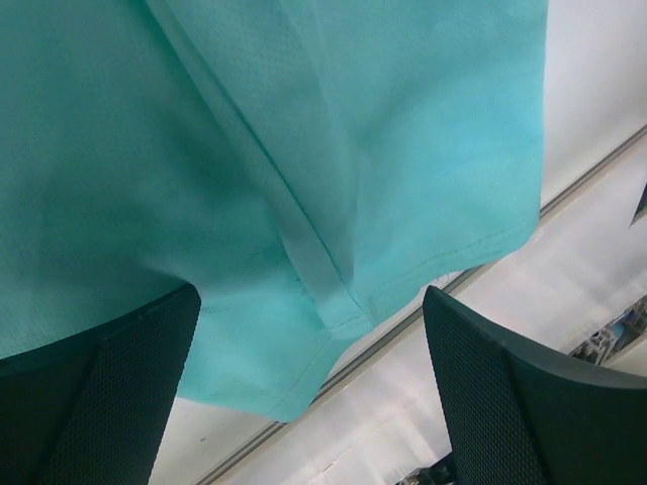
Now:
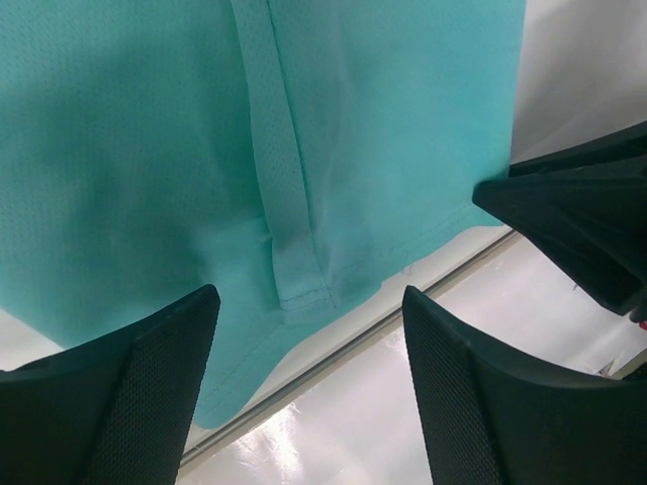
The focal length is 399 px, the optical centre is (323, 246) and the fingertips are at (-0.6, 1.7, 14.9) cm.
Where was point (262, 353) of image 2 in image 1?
[319, 361]
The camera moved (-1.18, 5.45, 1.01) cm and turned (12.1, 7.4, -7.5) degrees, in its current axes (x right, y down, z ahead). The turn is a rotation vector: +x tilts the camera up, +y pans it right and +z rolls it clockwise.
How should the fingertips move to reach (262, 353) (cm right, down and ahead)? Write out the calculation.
Match in image 1: (319, 361)
Lens distortion: small
Without the rotation = (319, 361) rotated by (-12.1, -7.4, 7.5) degrees = (242, 457)
Shift in y = 457 - 353 = 104 px
Pixels from centre = 457 - 246 = 211 px
Depth = (focal length * move down - pixels from centre * move ahead) / shift = (399 * 5.45 - 211 * 1.01) / 104 = (2174.55 - 213.11) / 104 = 1961.44 / 104 = 18.9 cm
Right of the camera = (x - centre x) * depth / focal length = (262 - 323) * 18.9 / 399 = -2.9 cm
Down from the camera = (y - centre y) * depth / focal length = (353 - 246) * 18.9 / 399 = 5.1 cm
Offset = (right, down, depth) - fingertips = (-2.9, 5.1, 18.9) - (-0.6, 1.7, 14.9) = (-2.3, 3.4, 4.0) cm
Would the fingertips close on that exact spot? no
